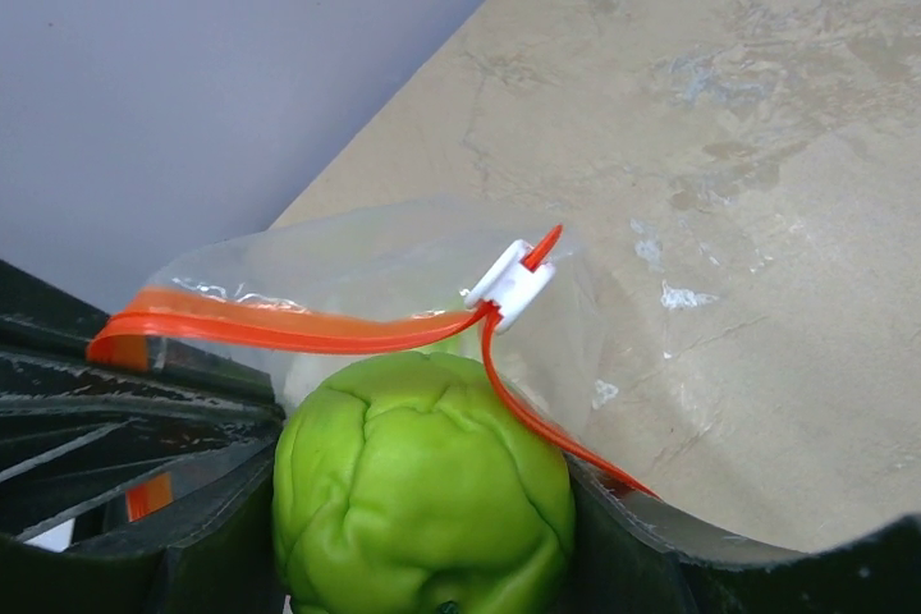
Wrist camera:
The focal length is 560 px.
Q: How distant is the bright green lumpy toy fruit from the gripper fingertips?
A: 5.8 cm
